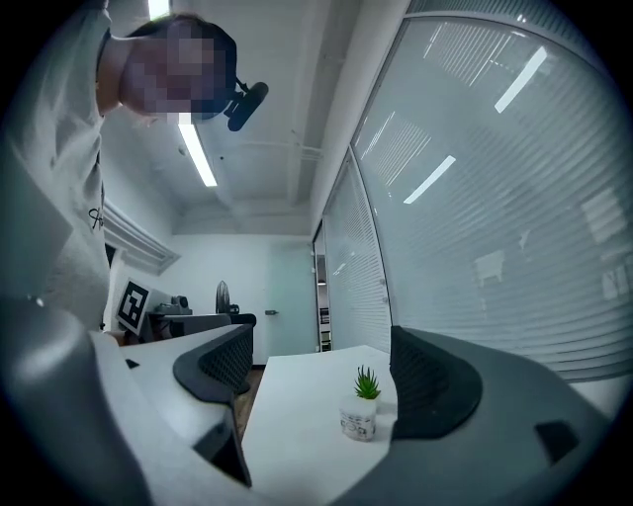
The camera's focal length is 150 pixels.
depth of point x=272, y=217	302 centimetres
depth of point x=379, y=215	82 centimetres
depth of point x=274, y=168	244 centimetres
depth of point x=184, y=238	246 centimetres
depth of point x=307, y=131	191 centimetres
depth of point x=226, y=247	257 centimetres
